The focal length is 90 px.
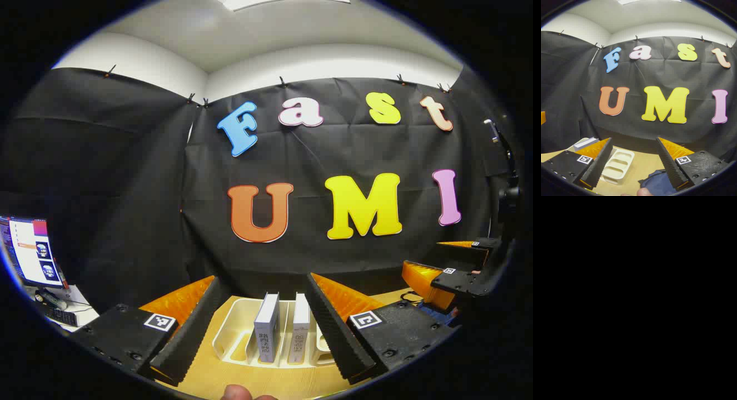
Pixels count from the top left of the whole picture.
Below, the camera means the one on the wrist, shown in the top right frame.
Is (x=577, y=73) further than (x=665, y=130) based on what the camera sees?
Yes

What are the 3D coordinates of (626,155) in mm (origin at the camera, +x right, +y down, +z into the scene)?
(-59, 330, 361)

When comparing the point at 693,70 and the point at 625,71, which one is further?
the point at 625,71

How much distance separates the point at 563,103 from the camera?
2.404 ft

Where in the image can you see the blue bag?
(659, 183)

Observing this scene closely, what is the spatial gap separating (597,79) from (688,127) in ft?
3.774

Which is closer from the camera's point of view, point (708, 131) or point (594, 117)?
point (708, 131)

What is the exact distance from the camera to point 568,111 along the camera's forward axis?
0.788 meters

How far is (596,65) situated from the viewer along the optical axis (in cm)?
108.6

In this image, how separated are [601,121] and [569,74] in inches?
29.23

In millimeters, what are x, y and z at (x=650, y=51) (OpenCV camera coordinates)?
(134, -598, 892)

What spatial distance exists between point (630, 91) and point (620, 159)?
67.2 cm

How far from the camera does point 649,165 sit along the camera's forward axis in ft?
1.489

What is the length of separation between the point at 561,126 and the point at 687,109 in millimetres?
1273

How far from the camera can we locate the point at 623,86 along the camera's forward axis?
2.959 ft

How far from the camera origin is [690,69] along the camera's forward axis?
69.6cm

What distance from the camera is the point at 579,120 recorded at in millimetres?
963

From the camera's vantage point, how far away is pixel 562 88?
2.332ft
